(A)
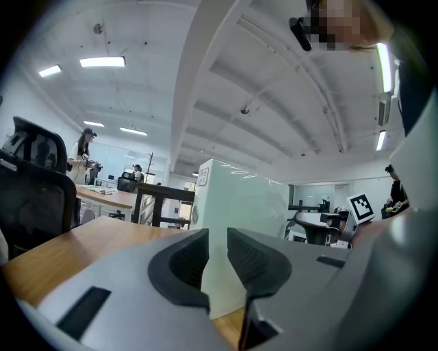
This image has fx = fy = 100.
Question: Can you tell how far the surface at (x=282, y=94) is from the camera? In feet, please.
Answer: 6.7

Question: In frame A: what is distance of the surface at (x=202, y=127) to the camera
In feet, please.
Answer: 13.4

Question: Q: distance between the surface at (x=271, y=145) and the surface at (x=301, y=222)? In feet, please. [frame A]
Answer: 16.3

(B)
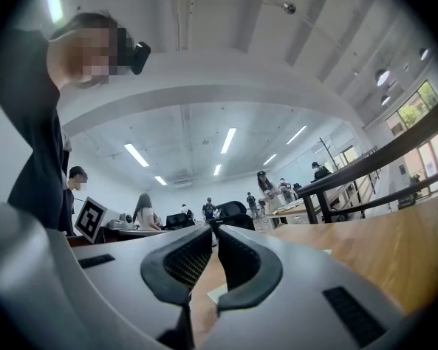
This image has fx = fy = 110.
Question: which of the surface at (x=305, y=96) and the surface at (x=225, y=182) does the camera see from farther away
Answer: surface at (x=225, y=182)

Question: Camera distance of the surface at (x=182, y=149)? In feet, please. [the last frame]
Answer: 12.7

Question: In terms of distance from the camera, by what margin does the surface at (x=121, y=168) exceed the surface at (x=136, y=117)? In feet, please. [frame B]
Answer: 4.8

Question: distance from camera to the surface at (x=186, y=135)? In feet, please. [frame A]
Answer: 14.7

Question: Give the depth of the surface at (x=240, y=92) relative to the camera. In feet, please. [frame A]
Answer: 7.7

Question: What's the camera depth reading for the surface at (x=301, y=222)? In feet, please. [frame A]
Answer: 0.6

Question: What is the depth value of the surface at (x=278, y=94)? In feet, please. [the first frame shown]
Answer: 6.9

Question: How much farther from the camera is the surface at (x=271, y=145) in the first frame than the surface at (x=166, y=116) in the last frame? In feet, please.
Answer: 6.0

